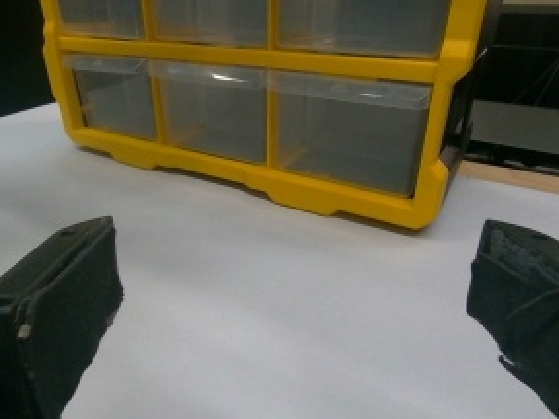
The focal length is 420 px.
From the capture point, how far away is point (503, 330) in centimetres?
8.2

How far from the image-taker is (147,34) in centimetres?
35.9

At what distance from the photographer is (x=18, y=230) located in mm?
315

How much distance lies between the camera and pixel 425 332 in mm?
232

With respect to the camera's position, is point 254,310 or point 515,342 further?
point 254,310

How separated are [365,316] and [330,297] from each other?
0.080ft

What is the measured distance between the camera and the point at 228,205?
0.35 m

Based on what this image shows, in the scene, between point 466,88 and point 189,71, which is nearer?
point 466,88

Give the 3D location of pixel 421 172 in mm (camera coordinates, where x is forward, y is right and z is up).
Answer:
(290, 94, 25)

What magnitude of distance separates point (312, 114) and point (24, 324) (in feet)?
0.92

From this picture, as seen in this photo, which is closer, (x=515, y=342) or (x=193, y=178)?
(x=515, y=342)

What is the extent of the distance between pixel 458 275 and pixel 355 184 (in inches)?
3.88

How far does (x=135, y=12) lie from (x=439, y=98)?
0.864ft

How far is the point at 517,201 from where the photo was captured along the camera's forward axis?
36.7 cm

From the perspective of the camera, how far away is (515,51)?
5.138 feet

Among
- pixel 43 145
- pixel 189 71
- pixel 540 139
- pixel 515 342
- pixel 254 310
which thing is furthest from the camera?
pixel 540 139

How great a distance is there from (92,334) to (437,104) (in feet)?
0.81

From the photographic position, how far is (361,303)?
0.25 meters

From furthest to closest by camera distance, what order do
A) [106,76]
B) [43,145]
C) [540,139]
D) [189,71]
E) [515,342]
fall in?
[540,139] → [43,145] → [106,76] → [189,71] → [515,342]

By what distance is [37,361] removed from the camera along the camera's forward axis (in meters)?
0.07

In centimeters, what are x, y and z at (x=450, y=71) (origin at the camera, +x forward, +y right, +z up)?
(25.6, 10.0, 8.1)

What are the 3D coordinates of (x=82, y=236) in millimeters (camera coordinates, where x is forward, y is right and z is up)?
(85, -41, -6)

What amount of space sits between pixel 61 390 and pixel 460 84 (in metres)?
0.28
